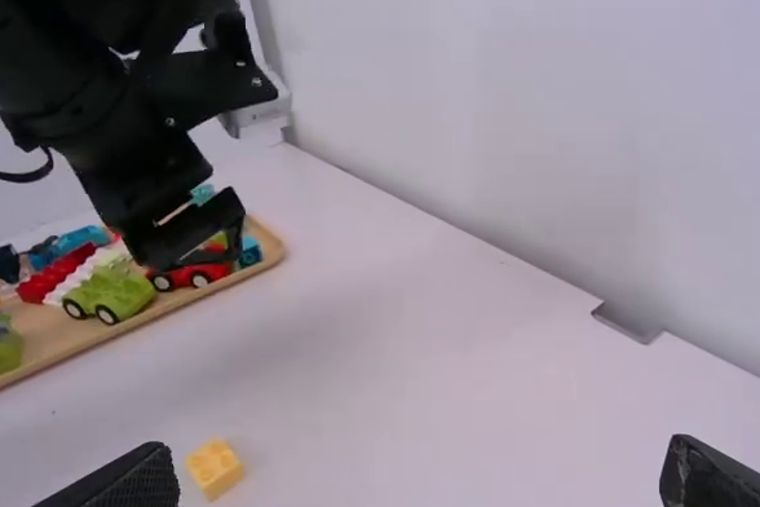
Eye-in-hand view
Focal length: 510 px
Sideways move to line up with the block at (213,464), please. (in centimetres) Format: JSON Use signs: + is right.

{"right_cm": -15.2}

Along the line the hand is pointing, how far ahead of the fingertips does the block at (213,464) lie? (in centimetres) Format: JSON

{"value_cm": 21.2}

